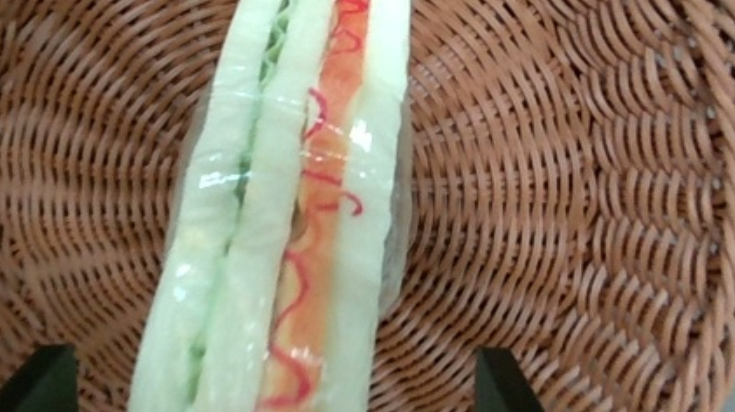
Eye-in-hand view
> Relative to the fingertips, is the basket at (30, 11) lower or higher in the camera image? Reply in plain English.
In the camera image, the basket at (30, 11) appears higher than the fingertips.
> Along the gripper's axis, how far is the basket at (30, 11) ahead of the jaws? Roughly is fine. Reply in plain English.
Only counting the approach direction, the basket at (30, 11) is forward of the fingertip plane by 4 in.
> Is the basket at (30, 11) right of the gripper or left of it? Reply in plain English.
With respect to the fingers, the basket at (30, 11) is located on the left.
